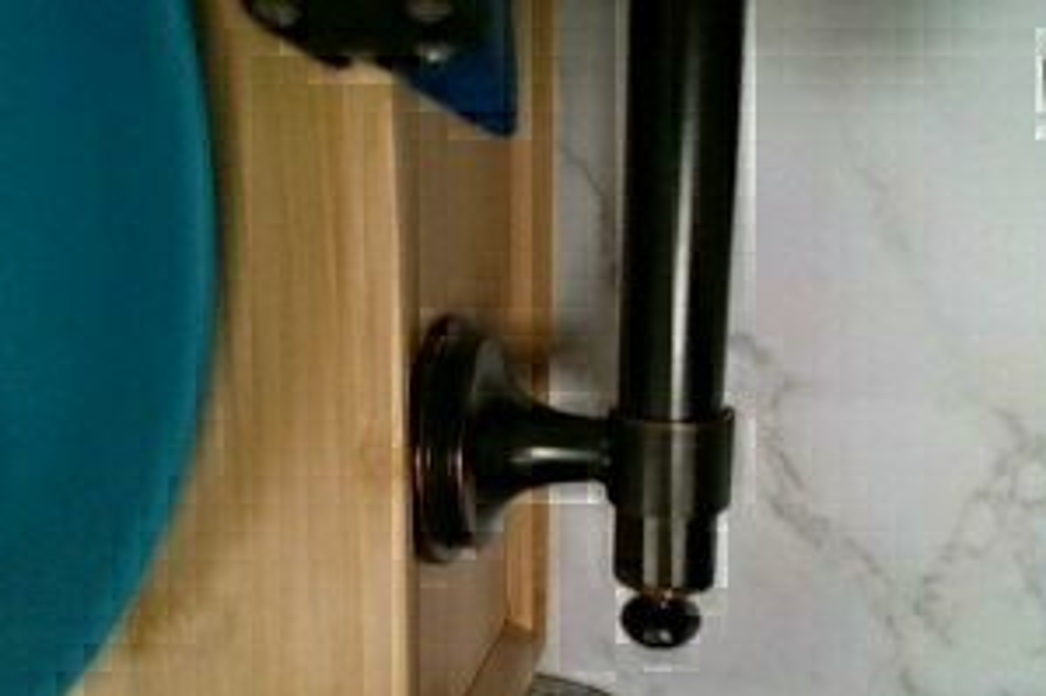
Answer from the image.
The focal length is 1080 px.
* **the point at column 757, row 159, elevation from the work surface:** 0.0in
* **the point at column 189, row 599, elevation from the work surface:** 5.1in
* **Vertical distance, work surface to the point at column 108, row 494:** 5.7in
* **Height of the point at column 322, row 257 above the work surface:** 5.1in
